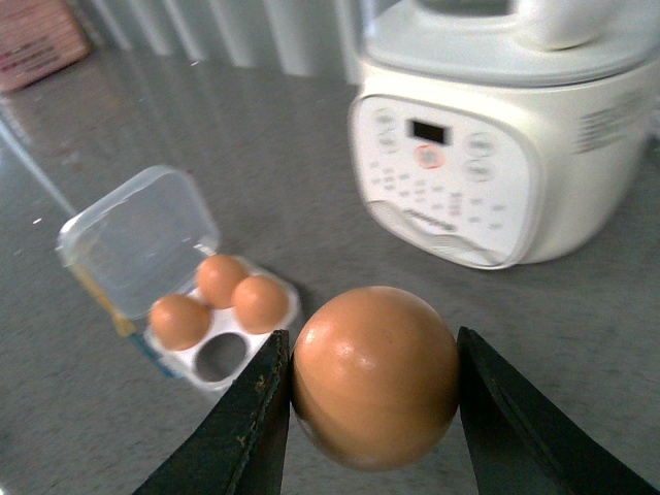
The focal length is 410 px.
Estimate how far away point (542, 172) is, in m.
0.237
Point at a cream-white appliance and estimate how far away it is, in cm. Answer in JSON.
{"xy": [498, 144], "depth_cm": 23.3}
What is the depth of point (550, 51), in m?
0.219
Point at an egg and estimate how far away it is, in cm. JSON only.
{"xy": [374, 399], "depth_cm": 8.1}
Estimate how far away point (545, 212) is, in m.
0.262
